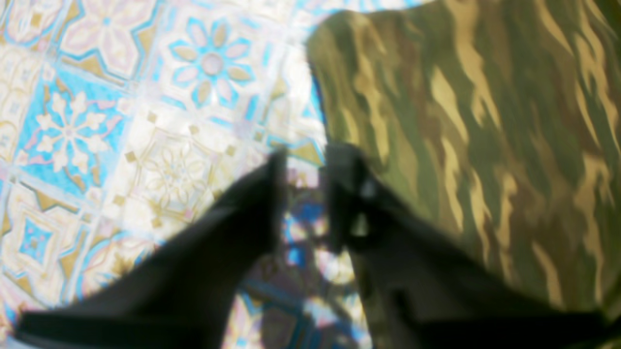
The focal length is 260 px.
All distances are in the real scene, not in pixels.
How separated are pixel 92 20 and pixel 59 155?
11.4 cm

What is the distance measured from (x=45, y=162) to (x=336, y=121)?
237 mm

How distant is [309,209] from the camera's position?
7.67 inches

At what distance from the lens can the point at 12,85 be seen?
21.5 cm

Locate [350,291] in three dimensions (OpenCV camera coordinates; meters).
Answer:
(0.025, 0.083, 0.193)

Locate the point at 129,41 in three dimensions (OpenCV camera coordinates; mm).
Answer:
(-149, -109, 209)

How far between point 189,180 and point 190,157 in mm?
18

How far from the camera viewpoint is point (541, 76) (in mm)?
187

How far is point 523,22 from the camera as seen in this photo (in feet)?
0.619

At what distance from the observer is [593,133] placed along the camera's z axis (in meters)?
0.184

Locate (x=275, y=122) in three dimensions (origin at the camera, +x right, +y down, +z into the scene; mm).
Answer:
(-30, -41, 198)

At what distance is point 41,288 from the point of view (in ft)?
0.676

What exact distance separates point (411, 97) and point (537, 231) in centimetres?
13.2

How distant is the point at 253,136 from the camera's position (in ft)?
0.653

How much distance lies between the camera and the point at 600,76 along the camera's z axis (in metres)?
0.184

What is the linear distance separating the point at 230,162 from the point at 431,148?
0.150 metres

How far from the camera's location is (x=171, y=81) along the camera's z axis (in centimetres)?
20.5

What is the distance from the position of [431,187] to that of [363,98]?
0.270ft
